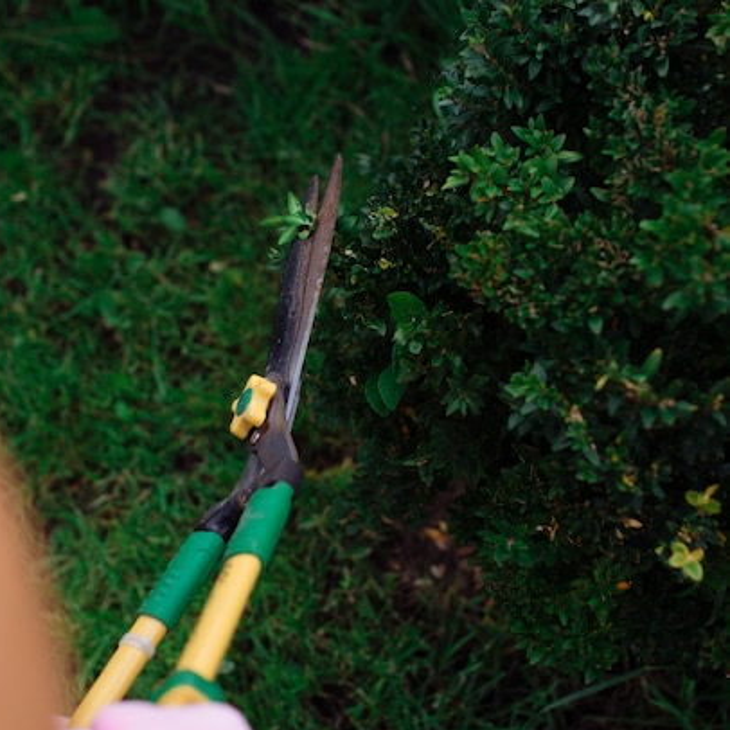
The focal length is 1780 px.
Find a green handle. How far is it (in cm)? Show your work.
Position in the image: (184, 578)
Edges: (155, 617), (214, 533)
Span in the image = sqrt((214 - 155)^2 + (617 - 533)^2) = 103 px
True span: about 7.1 cm
Depth = focal length * true span / span in the image = 1780 * 7.1 / 103 = 122.7 cm
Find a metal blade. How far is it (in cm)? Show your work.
Position in the image: (304, 292)
Edges: (290, 425), (337, 155)
Span in the image = sqrt((337 - 290)^2 + (425 - 155)^2) = 274 px
True span: about 20.0 cm
Depth = focal length * true span / span in the image = 1780 * 20.0 / 274 = 129.9 cm
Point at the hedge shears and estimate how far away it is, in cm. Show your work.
Position in the image: (243, 507)
Edges: (162, 702), (340, 157)
Span in the image = sqrt((340 - 162)^2 + (702 - 157)^2) = 573 px
True span: about 39.8 cm
Depth = focal length * true span / span in the image = 1780 * 39.8 / 573 = 123.6 cm
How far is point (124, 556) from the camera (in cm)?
169.3
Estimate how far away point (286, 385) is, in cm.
128.3
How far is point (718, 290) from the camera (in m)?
1.10
